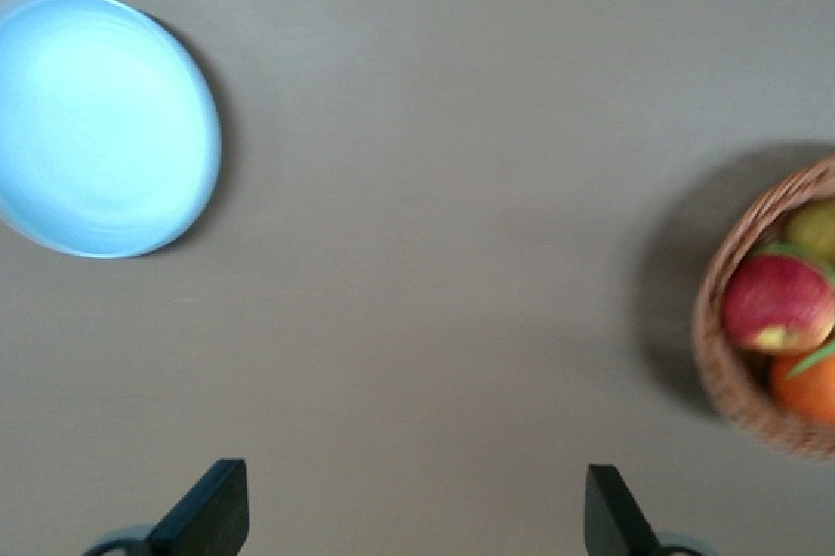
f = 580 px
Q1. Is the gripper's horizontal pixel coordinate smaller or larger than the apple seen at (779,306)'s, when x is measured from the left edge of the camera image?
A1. smaller

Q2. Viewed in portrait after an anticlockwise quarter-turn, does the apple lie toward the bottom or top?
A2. top

